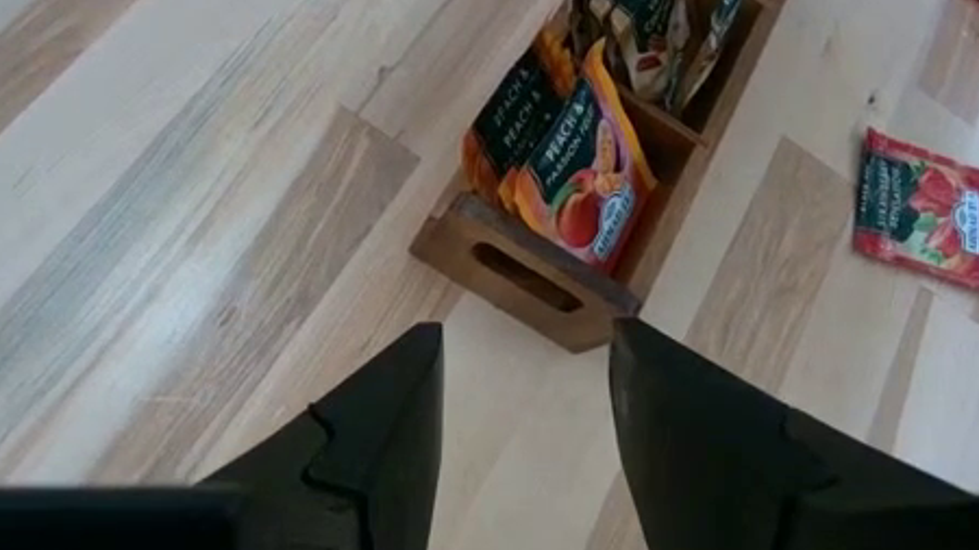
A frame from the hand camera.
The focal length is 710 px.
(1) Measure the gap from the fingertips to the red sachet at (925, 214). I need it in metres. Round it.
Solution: 0.31 metres
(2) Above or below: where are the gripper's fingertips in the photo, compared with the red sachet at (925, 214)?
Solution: below
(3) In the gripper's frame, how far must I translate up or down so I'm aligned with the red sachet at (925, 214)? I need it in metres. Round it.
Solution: down by 0.05 metres
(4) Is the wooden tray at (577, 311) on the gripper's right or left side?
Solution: right
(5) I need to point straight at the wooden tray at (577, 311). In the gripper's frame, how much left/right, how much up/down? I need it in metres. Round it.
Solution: right by 0.03 metres; down by 0.05 metres
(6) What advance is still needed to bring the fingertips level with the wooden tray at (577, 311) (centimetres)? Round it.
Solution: 12 centimetres
